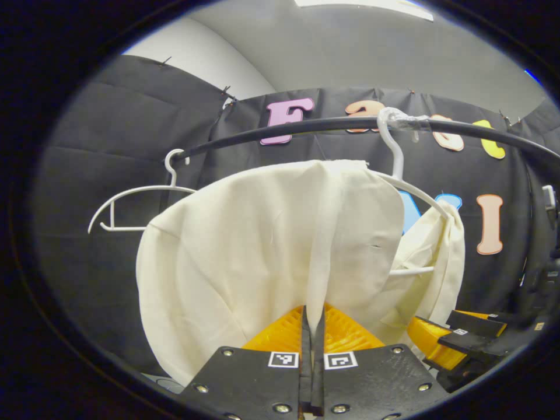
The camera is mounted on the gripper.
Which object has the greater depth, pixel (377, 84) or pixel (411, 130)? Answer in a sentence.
The farther one is pixel (377, 84).
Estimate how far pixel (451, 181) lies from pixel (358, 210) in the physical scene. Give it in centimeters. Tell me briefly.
Roughly 79.0 cm in a straight line.
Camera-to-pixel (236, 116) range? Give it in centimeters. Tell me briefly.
Estimated at 108.9 cm.
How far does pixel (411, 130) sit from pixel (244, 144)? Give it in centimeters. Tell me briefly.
About 98.2 cm apart.
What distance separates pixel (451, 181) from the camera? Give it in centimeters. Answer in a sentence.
That's 53.4 cm.
